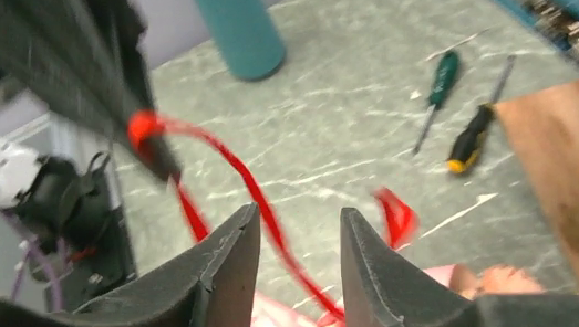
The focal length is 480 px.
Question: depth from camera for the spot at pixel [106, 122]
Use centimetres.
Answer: I'd estimate 17.7 centimetres.

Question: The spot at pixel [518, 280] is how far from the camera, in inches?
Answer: That's 17.1 inches.

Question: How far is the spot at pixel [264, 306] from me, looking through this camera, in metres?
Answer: It's roughly 0.486 metres from the lens.

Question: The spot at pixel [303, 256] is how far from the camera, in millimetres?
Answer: Approximately 574 millimetres.

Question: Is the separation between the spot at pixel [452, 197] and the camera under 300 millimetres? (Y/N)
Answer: N.

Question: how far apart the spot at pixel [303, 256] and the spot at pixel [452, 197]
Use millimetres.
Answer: Close to 189 millimetres.

